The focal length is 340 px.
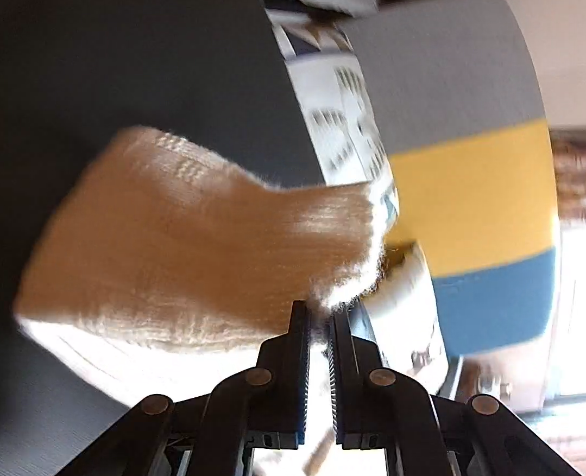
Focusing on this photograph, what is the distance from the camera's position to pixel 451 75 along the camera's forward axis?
659mm

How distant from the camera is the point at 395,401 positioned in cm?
6.4

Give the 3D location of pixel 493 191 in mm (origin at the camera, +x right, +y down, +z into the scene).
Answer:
(514, -114, 744)

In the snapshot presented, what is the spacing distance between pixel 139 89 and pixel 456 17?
0.757 metres

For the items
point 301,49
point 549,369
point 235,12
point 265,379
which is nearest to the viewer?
point 265,379

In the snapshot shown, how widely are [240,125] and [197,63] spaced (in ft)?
0.220

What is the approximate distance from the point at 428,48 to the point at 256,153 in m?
0.626

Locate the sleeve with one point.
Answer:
(187,242)

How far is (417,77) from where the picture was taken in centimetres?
68.9

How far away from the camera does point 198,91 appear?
0.803ft

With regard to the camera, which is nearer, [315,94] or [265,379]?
[265,379]

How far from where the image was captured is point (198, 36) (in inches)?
9.58

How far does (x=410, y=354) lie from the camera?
31.27 inches

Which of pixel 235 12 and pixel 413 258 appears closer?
pixel 235 12

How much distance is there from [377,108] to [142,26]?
66.0cm

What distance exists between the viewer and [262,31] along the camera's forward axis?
12.08 inches

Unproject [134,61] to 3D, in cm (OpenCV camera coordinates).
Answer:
(-11.7, -12.5, 19.7)

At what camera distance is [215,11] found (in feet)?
0.851
